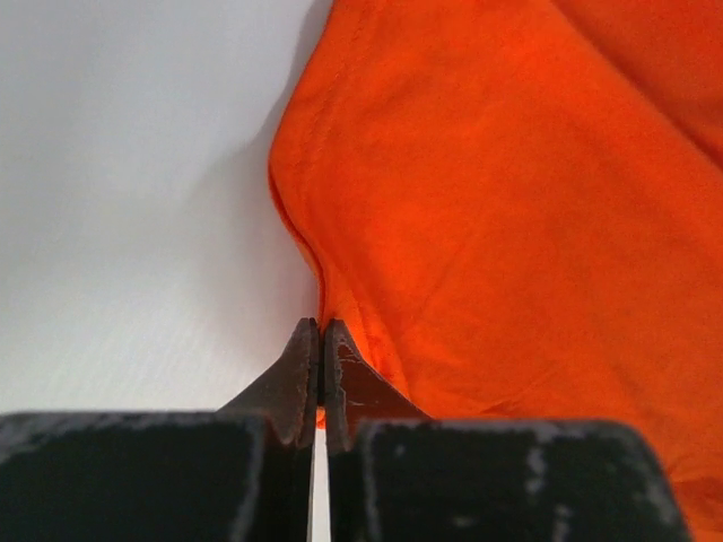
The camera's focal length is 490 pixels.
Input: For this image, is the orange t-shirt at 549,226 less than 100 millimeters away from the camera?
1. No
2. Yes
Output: 1
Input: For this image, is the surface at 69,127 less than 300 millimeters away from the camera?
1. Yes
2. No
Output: 1
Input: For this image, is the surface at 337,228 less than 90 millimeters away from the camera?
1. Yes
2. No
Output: 2
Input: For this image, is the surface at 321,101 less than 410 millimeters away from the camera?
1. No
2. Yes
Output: 2
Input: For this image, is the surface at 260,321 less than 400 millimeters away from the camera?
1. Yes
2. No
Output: 1
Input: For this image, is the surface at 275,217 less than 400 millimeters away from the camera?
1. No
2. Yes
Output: 2
